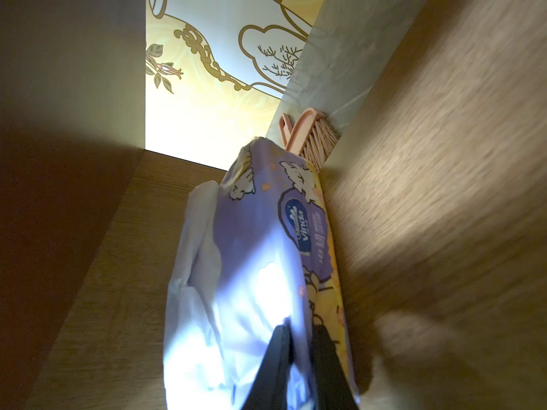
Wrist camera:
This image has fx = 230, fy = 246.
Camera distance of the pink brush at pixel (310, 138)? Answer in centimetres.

21.9 cm

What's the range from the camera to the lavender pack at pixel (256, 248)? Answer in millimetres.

107 mm

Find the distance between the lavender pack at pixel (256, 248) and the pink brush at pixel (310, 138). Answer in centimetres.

14.3 cm

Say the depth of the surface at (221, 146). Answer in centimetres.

52.7 cm

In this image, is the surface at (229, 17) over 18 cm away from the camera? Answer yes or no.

yes

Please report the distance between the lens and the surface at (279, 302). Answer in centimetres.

9.3 cm

